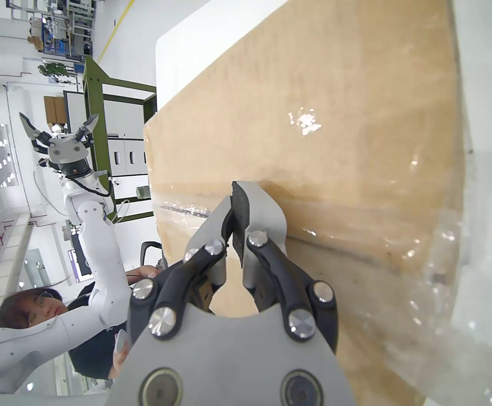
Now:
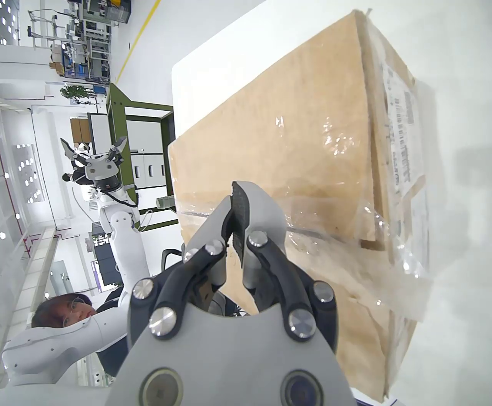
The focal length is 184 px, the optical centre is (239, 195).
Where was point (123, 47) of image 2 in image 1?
[108, 23]
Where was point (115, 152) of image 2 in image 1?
[84, 131]
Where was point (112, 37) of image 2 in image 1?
[97, 13]
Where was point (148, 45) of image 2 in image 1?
[135, 22]
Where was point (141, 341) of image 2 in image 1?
on the gripper
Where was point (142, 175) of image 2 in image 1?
[122, 162]
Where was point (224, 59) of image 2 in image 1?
[215, 31]
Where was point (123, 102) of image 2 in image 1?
[100, 79]
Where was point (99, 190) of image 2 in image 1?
[64, 175]
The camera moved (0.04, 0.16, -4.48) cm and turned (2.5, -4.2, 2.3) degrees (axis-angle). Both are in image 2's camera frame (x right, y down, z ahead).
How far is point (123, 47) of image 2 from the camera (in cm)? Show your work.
Match in image 1: (108, 23)
Lens distortion: too large to triangulate
Estimated depth ≈ 338.3 cm
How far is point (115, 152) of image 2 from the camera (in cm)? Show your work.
Match in image 1: (84, 131)
Lens distortion: too large to triangulate
Estimated depth ≈ 45.9 cm
